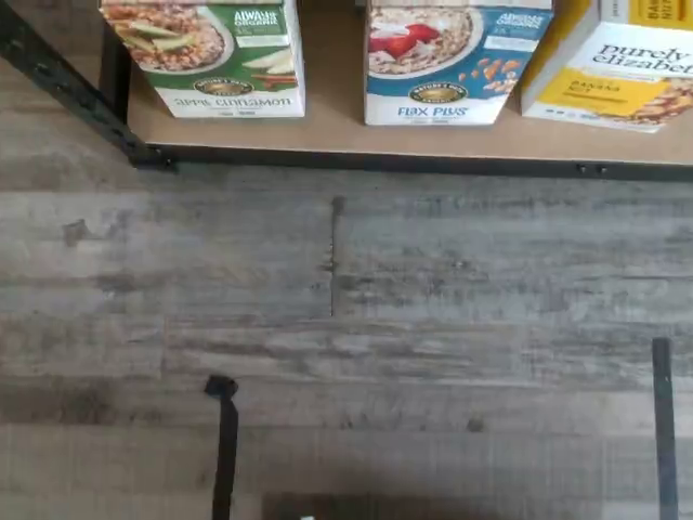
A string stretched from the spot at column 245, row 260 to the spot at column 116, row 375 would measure 18.3 cm.
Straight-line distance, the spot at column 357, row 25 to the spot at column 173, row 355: 39.1 cm.
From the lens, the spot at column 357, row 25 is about 65.0 cm away.
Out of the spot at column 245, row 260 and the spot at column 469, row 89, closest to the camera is the spot at column 469, row 89.
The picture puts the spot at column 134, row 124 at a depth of 63.9 cm.
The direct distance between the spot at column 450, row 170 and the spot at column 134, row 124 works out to 32.4 cm.
